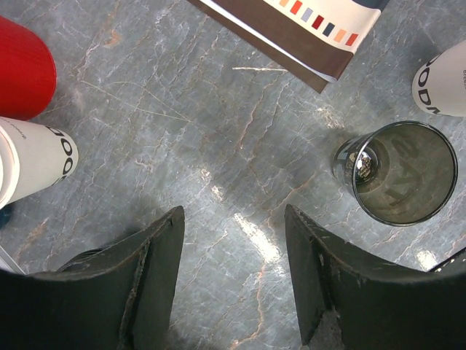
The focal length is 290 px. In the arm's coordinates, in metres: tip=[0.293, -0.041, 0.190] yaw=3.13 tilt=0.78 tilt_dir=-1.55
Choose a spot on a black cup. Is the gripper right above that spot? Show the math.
Black cup: at (398, 169)
Spot straight below the gripper: (240, 175)
Gap right in the picture ≈ 0.168 m
Gap up in the picture ≈ 0.009 m
Picture right, in the arm's axes = (cos(yaw), sin(yaw)) = (cos(3.13), sin(3.13)) = (-1.000, 0.012)
Picture up, in the arm's axes = (-sin(yaw), cos(yaw)) = (-0.012, -1.000)
Move = gap right * picture right + gap up * picture up = 0.168 * (-1.000, 0.012) + 0.009 * (-0.012, -1.000) = (-0.168, -0.007) m
Target = tip + move = (0.293, -0.041) + (-0.168, -0.007) = (0.125, -0.048) m
Distance to move = sqrt((-0.168)^2 + (-0.007)^2) = 0.168 m
Lined up (within 0.02 m)? 0.168 >= 0.02, so no
